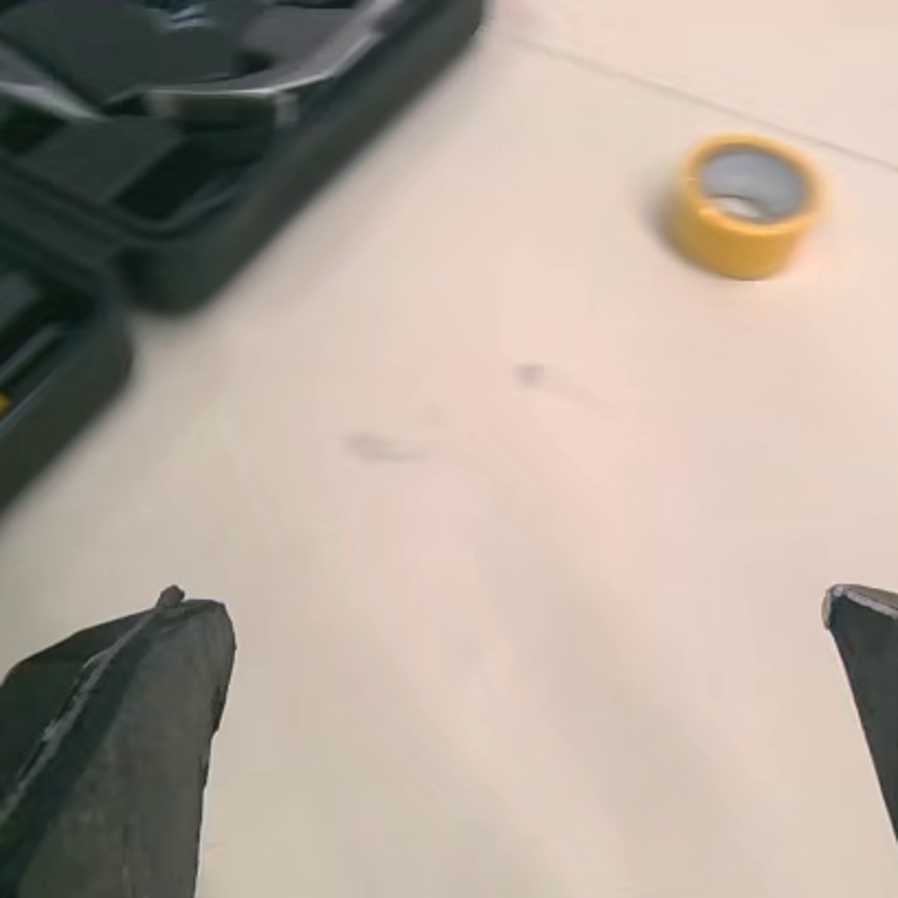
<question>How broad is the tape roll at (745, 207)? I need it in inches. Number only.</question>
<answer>1.6</answer>
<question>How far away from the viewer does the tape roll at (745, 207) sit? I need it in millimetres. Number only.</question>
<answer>269</answer>
